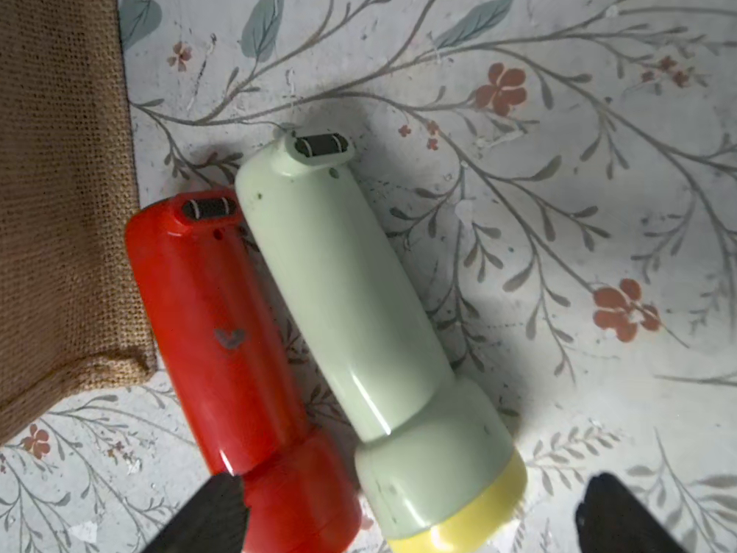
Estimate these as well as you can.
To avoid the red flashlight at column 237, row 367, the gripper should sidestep right.
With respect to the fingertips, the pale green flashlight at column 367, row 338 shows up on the left side of the frame.
